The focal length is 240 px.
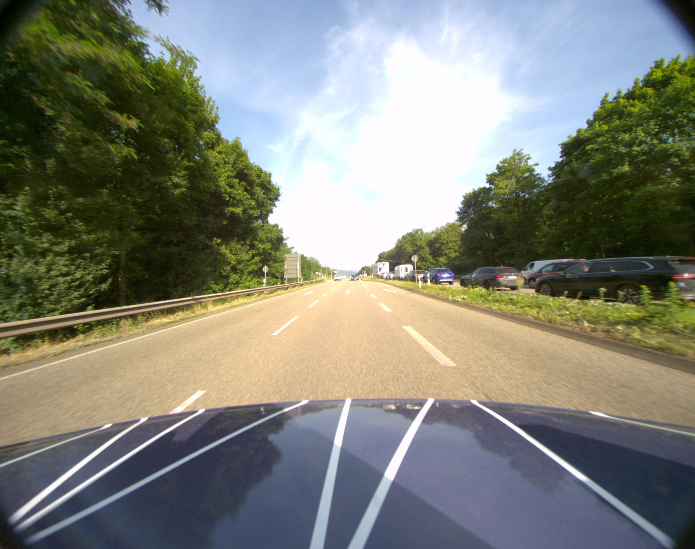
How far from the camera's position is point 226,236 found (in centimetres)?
2243

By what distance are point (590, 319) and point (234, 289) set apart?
64.6 feet

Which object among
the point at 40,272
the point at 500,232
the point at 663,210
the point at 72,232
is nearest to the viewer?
the point at 40,272

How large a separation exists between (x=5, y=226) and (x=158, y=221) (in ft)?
25.0

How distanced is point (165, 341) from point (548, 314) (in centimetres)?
1111

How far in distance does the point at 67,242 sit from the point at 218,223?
10.1m

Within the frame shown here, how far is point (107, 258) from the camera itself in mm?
8426

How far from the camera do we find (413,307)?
11.4 meters

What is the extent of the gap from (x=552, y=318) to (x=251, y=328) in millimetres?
9018

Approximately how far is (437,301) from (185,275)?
15.0 meters

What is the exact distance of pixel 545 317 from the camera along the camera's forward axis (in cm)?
704

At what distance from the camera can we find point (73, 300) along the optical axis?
23.1 feet

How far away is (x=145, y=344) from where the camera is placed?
6.38m

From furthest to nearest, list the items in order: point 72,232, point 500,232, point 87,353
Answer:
point 500,232 > point 72,232 > point 87,353

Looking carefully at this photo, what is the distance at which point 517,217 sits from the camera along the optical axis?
3149 centimetres

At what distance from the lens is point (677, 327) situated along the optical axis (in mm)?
4706

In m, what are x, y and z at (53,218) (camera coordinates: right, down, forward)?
(-7.76, -1.54, 6.41)

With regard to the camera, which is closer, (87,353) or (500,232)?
(87,353)

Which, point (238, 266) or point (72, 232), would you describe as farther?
point (238, 266)

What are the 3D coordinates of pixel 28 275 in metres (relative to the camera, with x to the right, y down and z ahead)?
(-8.53, -0.05, 6.49)

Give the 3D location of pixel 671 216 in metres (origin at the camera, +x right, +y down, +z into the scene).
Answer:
(19.16, -3.60, 14.51)

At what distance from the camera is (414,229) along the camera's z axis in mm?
79958
